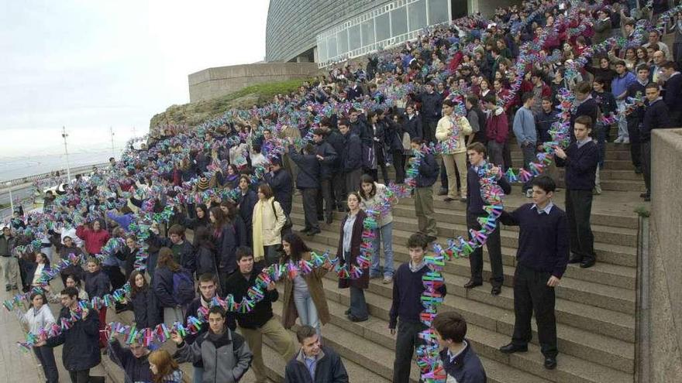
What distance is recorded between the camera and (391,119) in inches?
433

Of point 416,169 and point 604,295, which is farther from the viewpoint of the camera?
point 416,169

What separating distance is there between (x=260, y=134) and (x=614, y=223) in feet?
28.5

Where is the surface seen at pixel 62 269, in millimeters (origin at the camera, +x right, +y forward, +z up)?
(-5636, 9844, -1584)

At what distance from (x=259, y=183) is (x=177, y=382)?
191 inches

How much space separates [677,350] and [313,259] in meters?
3.85

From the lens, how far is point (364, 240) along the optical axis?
21.1 ft

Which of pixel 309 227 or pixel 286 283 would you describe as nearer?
pixel 286 283

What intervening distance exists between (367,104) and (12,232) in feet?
36.9

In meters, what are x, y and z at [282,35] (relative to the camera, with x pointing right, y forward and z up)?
(-7.75, 64.44, 20.73)

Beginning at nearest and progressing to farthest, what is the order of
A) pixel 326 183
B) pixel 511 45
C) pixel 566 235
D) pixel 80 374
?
1. pixel 566 235
2. pixel 80 374
3. pixel 326 183
4. pixel 511 45

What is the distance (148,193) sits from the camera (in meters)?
12.2

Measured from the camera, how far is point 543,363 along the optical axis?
16.1ft

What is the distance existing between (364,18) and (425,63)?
19.9 meters

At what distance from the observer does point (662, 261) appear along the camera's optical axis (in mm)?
4188

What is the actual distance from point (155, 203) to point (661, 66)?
10288mm

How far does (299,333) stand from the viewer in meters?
4.51

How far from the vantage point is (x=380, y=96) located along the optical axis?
1434cm

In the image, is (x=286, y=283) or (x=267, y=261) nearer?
(x=286, y=283)

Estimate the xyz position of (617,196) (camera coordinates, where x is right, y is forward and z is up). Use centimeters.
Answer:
(453, 797, -8)

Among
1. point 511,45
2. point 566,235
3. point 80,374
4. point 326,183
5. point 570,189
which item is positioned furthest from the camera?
point 511,45

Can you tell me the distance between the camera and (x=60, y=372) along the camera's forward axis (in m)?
8.80

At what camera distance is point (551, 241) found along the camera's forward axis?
15.5 feet
